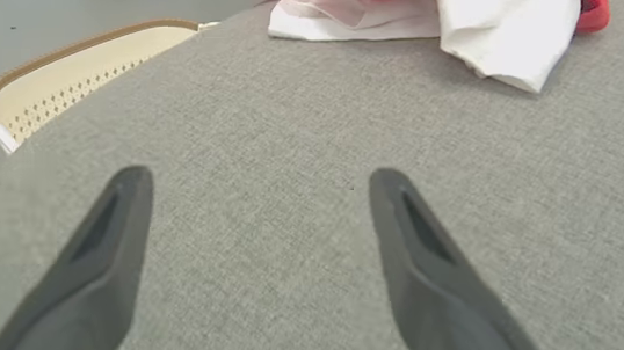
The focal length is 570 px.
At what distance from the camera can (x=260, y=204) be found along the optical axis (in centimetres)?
23.1

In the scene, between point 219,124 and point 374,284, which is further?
point 219,124

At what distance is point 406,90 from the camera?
0.923 ft

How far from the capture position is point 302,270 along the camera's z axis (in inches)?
8.25

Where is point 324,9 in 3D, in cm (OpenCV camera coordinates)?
(0.7, -9.5, 32.2)

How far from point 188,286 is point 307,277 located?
43mm

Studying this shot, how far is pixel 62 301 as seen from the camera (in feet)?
0.233

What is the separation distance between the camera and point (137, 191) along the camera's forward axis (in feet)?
0.298

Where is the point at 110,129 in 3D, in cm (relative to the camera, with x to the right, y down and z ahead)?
(-9.6, -2.2, 26.6)

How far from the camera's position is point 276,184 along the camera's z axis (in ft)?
0.780

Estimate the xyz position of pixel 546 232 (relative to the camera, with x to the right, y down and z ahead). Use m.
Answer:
(0.087, 0.021, 0.217)

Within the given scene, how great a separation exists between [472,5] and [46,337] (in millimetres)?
243

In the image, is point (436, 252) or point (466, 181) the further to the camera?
point (466, 181)

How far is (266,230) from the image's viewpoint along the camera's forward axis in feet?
0.728

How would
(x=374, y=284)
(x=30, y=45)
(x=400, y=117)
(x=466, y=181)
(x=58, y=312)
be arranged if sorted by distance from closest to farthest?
(x=58, y=312) → (x=374, y=284) → (x=466, y=181) → (x=400, y=117) → (x=30, y=45)

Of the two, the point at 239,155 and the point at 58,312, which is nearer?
the point at 58,312

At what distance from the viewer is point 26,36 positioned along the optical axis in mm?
1032

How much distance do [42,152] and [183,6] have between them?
973 millimetres

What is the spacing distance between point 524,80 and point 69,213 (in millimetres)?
211

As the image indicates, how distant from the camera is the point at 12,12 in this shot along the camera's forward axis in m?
1.094

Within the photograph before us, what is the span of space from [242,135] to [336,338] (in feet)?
0.351

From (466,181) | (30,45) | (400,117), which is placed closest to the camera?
(466,181)

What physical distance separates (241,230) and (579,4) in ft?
0.657
